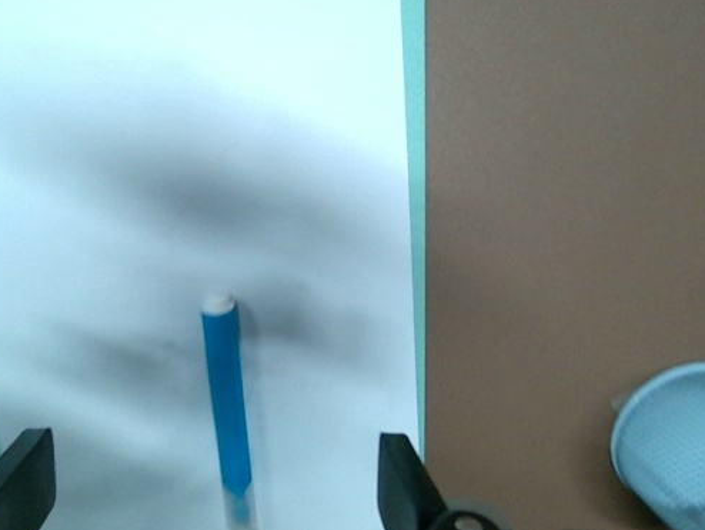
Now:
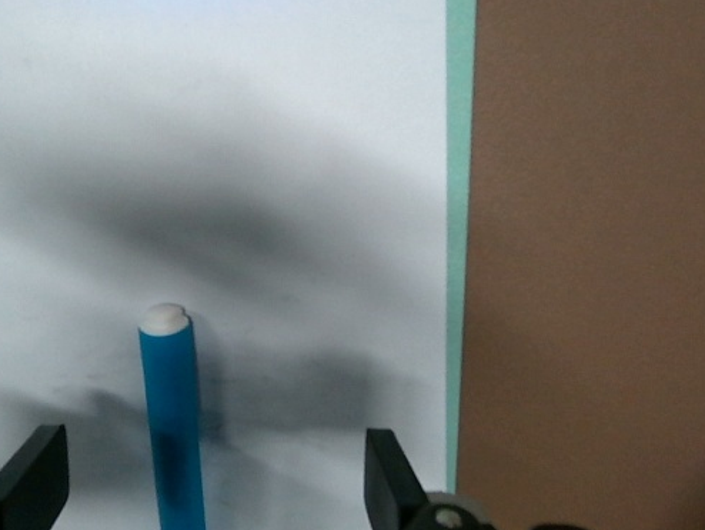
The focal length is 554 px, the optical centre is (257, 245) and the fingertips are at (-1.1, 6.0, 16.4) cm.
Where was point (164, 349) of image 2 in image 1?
[218, 324]
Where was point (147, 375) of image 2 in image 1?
[207, 342]
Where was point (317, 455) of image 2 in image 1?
[325, 377]
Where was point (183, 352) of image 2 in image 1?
[231, 326]
